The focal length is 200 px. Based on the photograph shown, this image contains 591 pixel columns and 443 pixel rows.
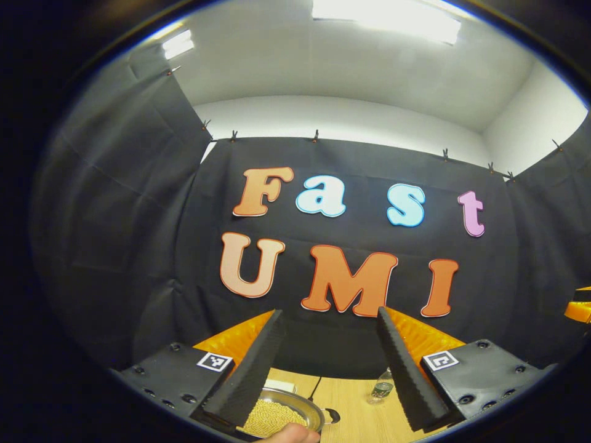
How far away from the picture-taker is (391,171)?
71.0 cm

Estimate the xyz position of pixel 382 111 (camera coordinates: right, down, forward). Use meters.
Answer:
(0.598, -0.930, 1.132)

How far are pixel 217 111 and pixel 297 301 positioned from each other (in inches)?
76.82

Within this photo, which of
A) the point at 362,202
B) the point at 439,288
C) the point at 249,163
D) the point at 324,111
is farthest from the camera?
the point at 324,111

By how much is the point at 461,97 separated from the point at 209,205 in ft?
6.916

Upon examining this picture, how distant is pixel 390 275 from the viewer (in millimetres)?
575

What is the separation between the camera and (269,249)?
735mm

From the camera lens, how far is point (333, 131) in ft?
3.765

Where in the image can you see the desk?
(359, 409)

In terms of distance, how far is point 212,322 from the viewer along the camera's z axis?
705 millimetres

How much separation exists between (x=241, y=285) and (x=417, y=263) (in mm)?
653

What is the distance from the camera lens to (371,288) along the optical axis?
580 mm

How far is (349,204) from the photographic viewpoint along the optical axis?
713mm

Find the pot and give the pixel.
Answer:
(279, 415)

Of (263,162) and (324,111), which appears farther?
(324,111)

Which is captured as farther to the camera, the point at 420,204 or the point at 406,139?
the point at 406,139

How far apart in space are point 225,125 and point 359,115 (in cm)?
108.4

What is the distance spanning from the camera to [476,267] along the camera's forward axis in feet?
1.449

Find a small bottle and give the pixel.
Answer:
[381,387]

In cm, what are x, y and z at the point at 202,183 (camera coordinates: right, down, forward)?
(-46.4, -21.1, 87.7)
